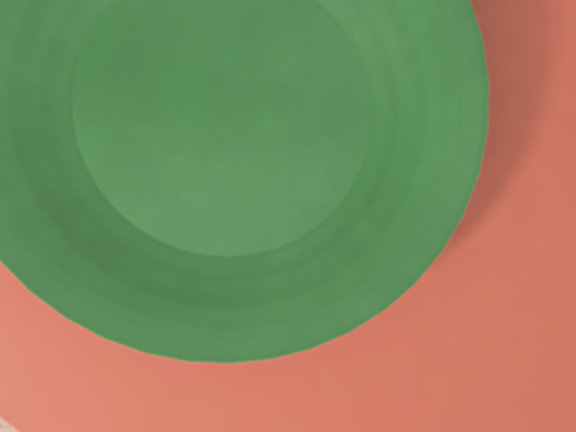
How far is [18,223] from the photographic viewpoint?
292mm

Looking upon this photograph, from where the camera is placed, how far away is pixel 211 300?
31.7 cm

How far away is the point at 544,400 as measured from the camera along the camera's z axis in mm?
362

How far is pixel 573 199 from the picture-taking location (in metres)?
0.315

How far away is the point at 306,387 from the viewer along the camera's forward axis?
13.88 inches

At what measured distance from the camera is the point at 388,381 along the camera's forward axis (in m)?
0.353

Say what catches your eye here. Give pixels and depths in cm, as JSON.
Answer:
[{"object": "plate", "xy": [209, 91], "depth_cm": 28.5}]

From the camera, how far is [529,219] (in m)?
0.318
